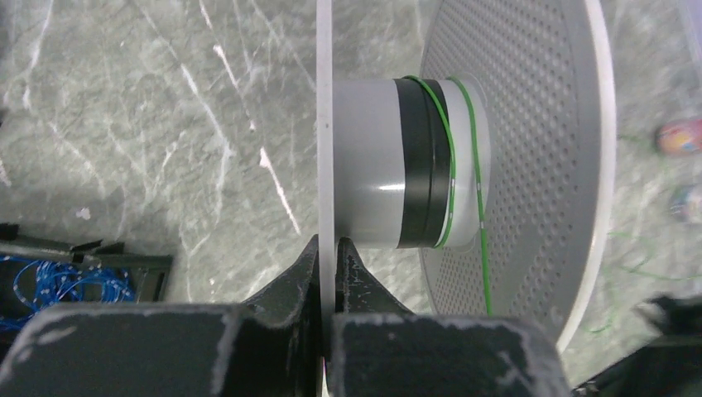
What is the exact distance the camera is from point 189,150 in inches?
14.13

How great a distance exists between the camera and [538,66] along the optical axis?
117 mm

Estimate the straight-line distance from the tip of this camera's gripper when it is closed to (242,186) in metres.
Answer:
0.247

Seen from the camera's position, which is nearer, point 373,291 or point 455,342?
point 455,342

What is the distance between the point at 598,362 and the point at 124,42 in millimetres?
676

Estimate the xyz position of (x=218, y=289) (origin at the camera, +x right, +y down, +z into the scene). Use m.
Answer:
(-0.136, 0.091, 0.367)

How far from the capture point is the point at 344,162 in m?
0.139

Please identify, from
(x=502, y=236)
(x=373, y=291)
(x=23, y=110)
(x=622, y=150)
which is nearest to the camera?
(x=373, y=291)

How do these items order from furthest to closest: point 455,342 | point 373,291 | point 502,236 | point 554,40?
point 502,236 > point 554,40 > point 373,291 > point 455,342

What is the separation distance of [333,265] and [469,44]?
0.420ft

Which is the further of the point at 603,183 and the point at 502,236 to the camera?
the point at 502,236

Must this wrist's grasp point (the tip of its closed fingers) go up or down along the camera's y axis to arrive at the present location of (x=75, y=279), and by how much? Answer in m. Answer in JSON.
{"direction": "down", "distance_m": 0.055}

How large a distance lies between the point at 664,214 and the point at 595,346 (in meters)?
0.208

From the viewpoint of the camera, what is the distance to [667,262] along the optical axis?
1.621 feet

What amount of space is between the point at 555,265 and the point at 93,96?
0.404m

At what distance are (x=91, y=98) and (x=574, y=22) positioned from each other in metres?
0.396

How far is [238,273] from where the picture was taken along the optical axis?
371 mm

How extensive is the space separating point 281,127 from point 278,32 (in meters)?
0.101

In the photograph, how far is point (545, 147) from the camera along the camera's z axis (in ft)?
0.367

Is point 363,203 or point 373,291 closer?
point 373,291

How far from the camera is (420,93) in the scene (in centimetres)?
14.9

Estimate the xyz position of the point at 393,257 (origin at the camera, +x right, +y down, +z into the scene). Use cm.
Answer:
(5.0, 6.5, 40.8)

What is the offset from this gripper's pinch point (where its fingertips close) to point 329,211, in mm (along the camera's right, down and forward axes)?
(1, -15, -64)

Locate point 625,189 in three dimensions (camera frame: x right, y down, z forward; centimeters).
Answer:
(37.1, -1.5, 47.7)

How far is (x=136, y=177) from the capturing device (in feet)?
1.145

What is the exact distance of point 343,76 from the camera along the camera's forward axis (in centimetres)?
39.1

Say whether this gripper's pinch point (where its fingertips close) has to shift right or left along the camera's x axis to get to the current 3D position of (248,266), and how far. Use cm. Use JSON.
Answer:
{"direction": "left", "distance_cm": 10.0}
